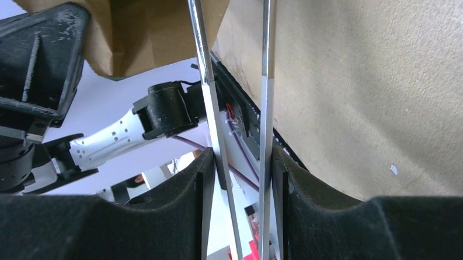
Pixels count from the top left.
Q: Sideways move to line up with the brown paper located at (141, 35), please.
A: left by 75 millimeters
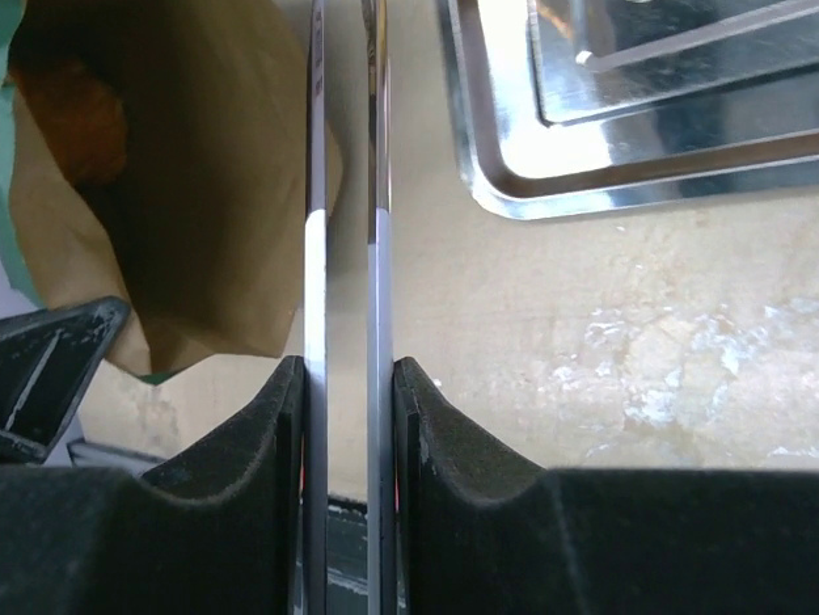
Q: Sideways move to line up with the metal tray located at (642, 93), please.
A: right by 126 millimeters
